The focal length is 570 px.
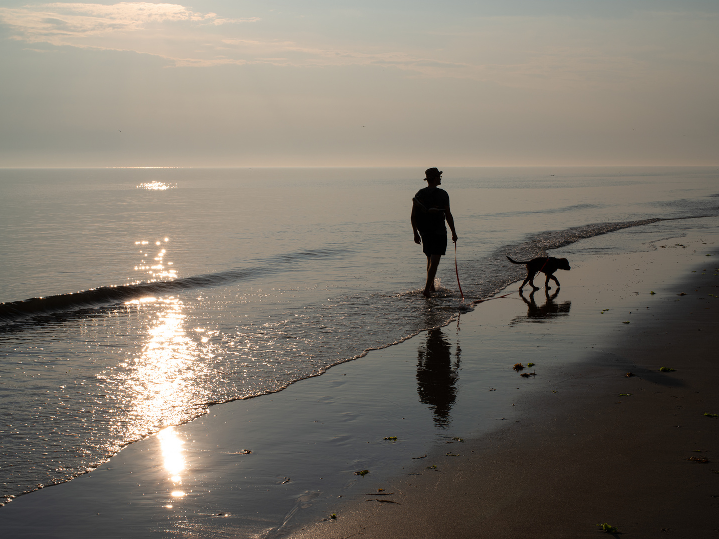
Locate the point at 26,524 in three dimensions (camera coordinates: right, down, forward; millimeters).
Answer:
(-2119, 1621, 3600)

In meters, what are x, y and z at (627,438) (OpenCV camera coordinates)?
(2.11, 1.33, 4.46)

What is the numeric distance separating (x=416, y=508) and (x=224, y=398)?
289cm

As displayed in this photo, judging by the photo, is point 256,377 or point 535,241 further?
point 535,241

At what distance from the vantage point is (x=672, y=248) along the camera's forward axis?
17598mm

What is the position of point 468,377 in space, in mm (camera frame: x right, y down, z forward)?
(1189, 1184, 6219)

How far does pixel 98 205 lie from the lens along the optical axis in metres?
53.8

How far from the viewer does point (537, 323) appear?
8.78 m

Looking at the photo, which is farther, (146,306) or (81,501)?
(146,306)

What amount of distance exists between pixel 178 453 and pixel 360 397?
6.22 feet

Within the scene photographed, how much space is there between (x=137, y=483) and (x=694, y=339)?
22.3 feet

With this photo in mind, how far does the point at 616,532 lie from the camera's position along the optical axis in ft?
10.5

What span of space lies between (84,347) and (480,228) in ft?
78.5

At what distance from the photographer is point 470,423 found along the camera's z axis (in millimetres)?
4937

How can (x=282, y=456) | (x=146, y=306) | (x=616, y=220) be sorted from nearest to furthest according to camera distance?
(x=282, y=456)
(x=146, y=306)
(x=616, y=220)

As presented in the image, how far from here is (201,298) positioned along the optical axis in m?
12.5

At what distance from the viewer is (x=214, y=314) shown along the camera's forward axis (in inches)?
413

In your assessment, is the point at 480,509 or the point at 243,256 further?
the point at 243,256

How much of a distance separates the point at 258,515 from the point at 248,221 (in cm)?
3307

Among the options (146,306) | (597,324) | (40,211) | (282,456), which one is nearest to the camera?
(282,456)

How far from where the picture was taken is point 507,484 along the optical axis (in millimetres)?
3826

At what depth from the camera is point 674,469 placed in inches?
152

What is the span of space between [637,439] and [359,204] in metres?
48.7
